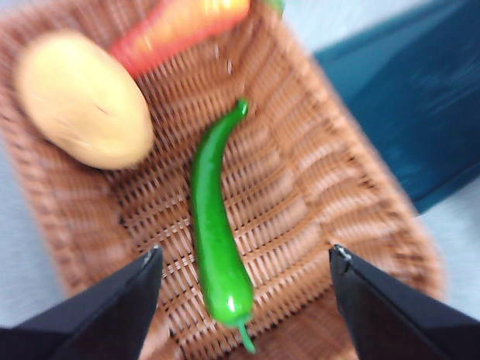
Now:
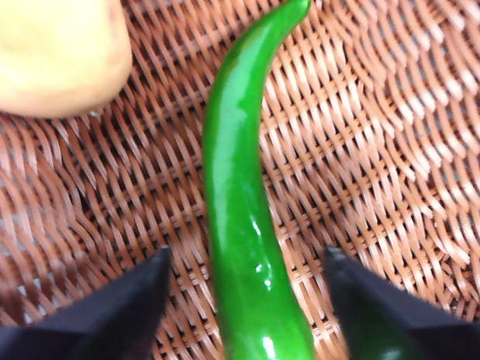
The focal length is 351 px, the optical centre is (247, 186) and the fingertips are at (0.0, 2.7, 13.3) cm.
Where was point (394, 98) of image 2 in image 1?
[297, 157]
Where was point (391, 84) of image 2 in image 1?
[294, 149]
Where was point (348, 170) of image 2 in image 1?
[273, 197]
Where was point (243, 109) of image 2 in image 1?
[212, 162]
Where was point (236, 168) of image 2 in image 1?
[210, 192]
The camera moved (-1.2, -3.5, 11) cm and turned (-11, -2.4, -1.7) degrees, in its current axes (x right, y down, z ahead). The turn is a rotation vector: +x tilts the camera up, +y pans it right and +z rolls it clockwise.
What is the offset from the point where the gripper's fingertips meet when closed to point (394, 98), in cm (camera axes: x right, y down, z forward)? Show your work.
Match in image 1: (297, 157)
Lens distortion: small
Corrected for the turn = (297, 157) rotated by (11, 2.4, 1.7) degrees = (316, 89)
Parallax in x = 316 − 394 = -78 px
Pixels from centre = 316 − 247 = 69 px
Depth = (focal length × move right − pixels from centre × move ahead) ÷ parallax = (351 × (-1.2) − 69 × 11) ÷ (-78) = (-421.2 − 759) ÷ (-78) = -1180.2 ÷ (-78) = 15.1 cm
Right of the camera = (x − centre x) × depth ÷ focal length = (394 − 247) × 15.1 ÷ 351 = 6.3 cm
Down from the camera = (y − centre y) × depth ÷ focal length = (98 − 186) × 15.1 ÷ 351 = -3.8 cm
From the fingertips = (right, down, depth) − fingertips = (6.3, -3.8, 15.1) − (0.0, 2.7, 13.3) = (6.3, -6.5, 1.8) cm
Between the fingers? no
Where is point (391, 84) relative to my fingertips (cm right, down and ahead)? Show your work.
Match in image 1: (294, 149)
Lens distortion: small
Corrected for the turn = (294, 149) rotated by (11, 2.4, 1.7) degrees = (313, 80)
Parallax in x = 313 − 391 = -78 px
Pixels from centre = 313 − 247 = 66 px
Depth = (focal length × move right − pixels from centre × move ahead) ÷ parallax = (351 × (-1.2) − 66 × 11) ÷ (-78) = (-421.2 − 726) ÷ (-78) = -1147.2 ÷ (-78) = 14.7 cm
Right of the camera = (x − centre x) × depth ÷ focal length = (391 − 247) × 14.7 ÷ 351 = 6.0 cm
Down from the camera = (y − centre y) × depth ÷ focal length = (84 − 186) × 14.7 ÷ 351 = -4.3 cm
From the fingertips = (right, down, depth) − fingertips = (6.0, -4.3, 14.7) − (0.0, 2.7, 13.3) = (6.0, -7.0, 1.4) cm
Between the fingers? no
